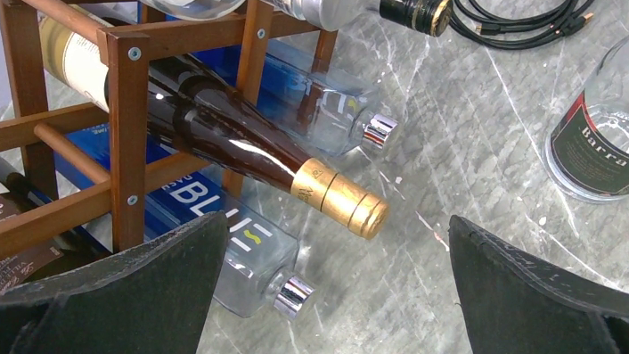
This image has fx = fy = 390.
**Question:** How much does the wrist need to advance for the fingertips to be even with the gold-capped bottle seen at (341, 198)? Give it in millimeters.
**Answer:** 66 mm.

**Question:** Gripper aimed at the gold-capped bottle seen at (341, 198), within 40 mm? (yes/no)
**Answer:** No.

